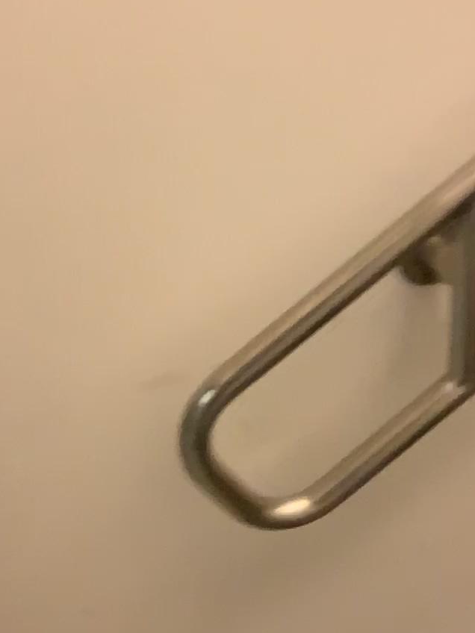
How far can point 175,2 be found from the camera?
3.39ft

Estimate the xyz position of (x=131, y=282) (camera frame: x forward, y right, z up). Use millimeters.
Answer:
(1137, -101, 32)

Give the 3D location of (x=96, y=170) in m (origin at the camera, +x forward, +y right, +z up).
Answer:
(1.08, -0.13, 0.13)

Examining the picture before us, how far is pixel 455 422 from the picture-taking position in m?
1.33

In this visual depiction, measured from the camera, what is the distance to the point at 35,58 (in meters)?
1.02

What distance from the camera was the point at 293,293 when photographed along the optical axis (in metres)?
1.19

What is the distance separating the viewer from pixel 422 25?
1.12 metres

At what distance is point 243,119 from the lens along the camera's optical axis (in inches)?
43.4

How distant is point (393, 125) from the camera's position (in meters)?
1.15

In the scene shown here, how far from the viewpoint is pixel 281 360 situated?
4.02 feet

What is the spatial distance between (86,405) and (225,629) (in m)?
0.34

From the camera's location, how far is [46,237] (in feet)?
3.58

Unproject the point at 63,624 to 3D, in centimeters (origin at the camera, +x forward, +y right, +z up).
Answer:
(128, -18, -32)
